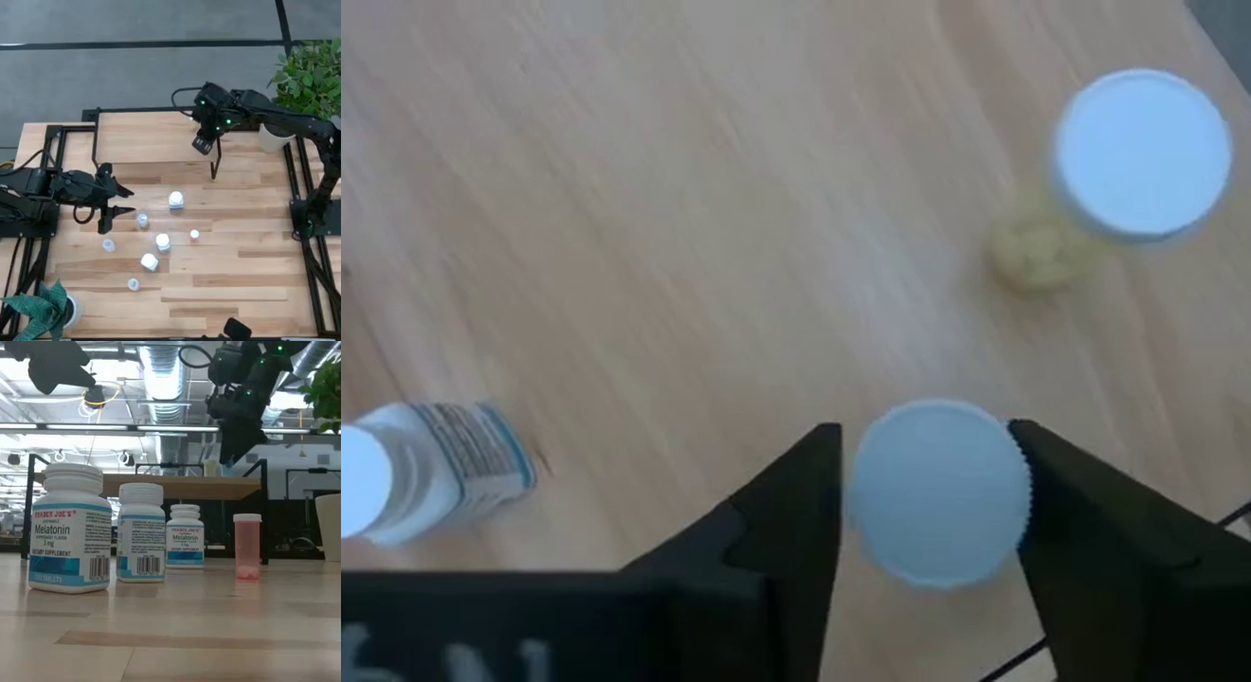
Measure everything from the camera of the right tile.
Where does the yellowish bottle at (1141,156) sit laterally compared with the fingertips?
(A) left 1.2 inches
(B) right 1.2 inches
B
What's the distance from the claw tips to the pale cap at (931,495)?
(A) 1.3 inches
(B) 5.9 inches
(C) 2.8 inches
A
